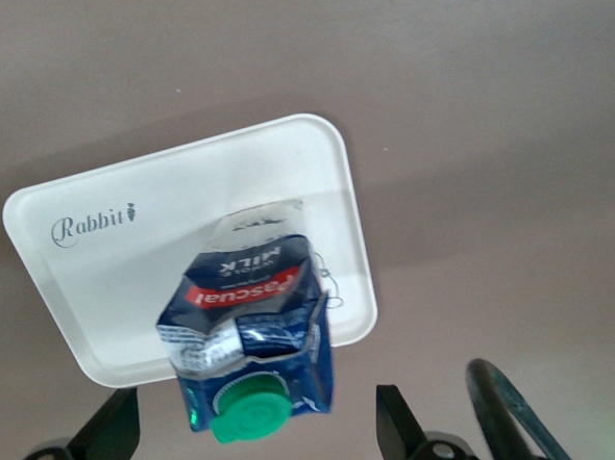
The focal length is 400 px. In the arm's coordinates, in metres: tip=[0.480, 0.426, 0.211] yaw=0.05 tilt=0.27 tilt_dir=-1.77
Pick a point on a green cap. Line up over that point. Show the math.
Green cap: pixel (248, 413)
Going straight down, the gripper lands at: (257, 392)
Gap right in the image ≈ -0.003 m
Gap up in the image ≈ -0.008 m
Image right, in the arm's axes = (cos(yaw), sin(yaw)) = (cos(0.05), sin(0.05)) = (0.999, 0.050)
Image up, in the arm's axes = (-sin(yaw), cos(yaw)) = (-0.050, 0.999)
Move = gap right × image right + gap up × image up = -0.003 × (0.999, 0.050) + (-0.008) × (-0.050, 0.999) = (-0.003, -0.008) m
Goal = tip + move = (0.480, 0.426) + (-0.003, -0.008) = (0.477, 0.418) m
Length of the move = √((-0.003)² + (-0.008)²) = 0.009 m
Lined up already (within 0.02 m)? 0.009 < 0.02, so yes
